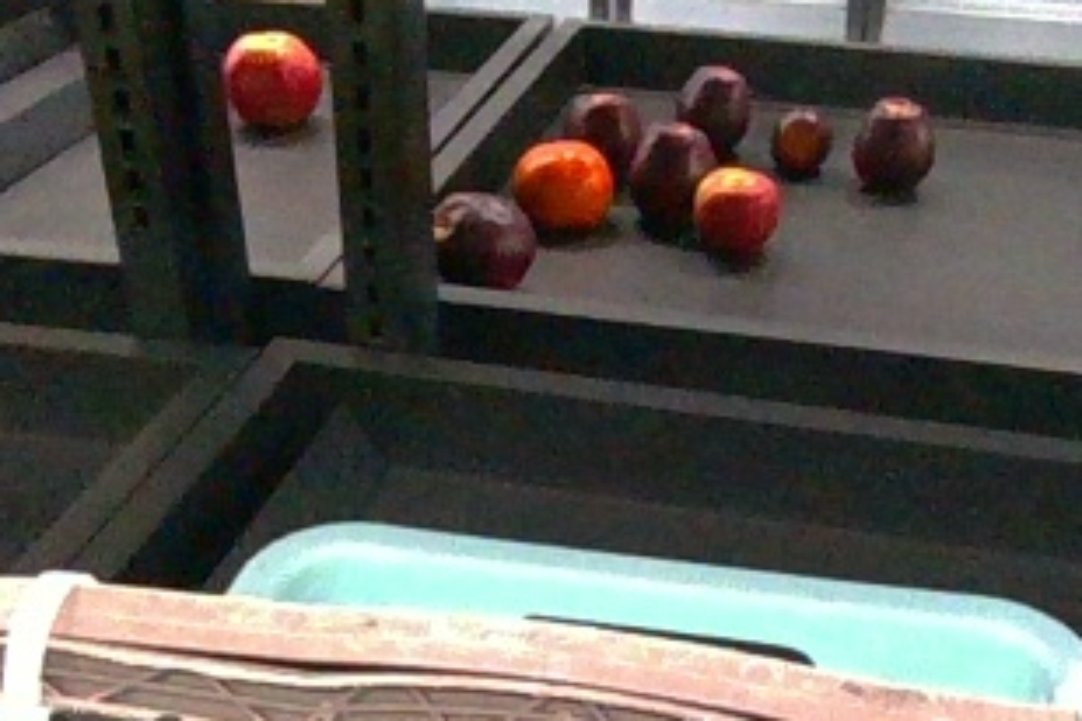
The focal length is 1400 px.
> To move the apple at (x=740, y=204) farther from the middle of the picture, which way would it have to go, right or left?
right
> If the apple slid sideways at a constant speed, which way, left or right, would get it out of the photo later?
left
